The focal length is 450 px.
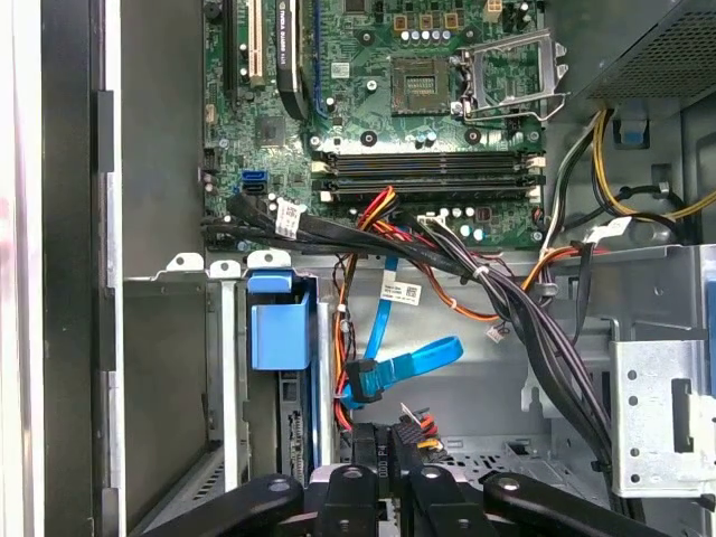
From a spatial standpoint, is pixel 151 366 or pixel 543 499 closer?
pixel 543 499

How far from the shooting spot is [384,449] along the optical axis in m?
0.153

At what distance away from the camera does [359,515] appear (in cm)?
9.1

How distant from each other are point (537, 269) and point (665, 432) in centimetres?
14.0

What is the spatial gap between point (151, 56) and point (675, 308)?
279 millimetres

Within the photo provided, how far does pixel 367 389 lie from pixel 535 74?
25.5 cm

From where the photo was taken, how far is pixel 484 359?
1.090ft

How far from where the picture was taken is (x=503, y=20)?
0.319 m

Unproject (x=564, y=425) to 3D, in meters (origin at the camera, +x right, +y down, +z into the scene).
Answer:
(0.143, 0.104, 0.301)

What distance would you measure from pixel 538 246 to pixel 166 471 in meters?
0.280

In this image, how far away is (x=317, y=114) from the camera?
318 millimetres

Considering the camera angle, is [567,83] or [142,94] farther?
[567,83]

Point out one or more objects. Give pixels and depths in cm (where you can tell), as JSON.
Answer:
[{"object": "black disk wire connector", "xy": [411, 430]}, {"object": "motherboard", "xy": [425, 101], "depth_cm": 32.0}, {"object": "flat blue data cable", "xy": [412, 360]}]

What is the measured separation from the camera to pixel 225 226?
273 mm

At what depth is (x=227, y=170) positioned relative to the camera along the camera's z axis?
322 mm

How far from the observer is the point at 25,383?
1.126 feet

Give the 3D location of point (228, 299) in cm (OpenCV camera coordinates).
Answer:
(-5.2, 1.1, 18.2)

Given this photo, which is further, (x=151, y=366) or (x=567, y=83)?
(x=567, y=83)
